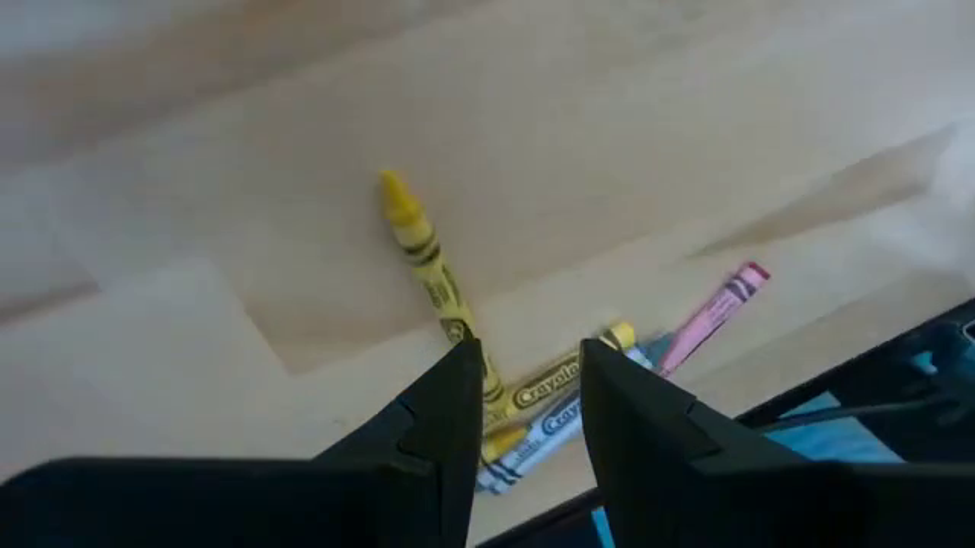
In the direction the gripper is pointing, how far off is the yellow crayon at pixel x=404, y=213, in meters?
0.020m
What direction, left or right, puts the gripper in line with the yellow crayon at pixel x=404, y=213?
left
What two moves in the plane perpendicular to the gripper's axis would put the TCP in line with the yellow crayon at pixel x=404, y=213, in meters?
left: 0.031m, up: 0.029m
